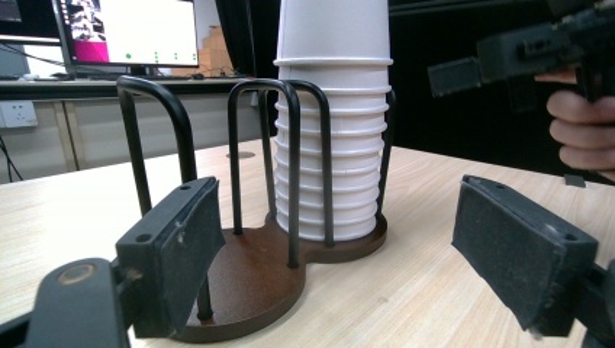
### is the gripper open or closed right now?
it's open

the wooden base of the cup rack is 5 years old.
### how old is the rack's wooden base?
the rack's wooden base is 5 years old.

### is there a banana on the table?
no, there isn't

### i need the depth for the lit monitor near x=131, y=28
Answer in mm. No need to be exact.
1562

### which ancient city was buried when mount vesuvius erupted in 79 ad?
pompeii

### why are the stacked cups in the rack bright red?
they're not red, the stacked cups are white.

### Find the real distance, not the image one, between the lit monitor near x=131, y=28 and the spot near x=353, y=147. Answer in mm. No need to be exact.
1775

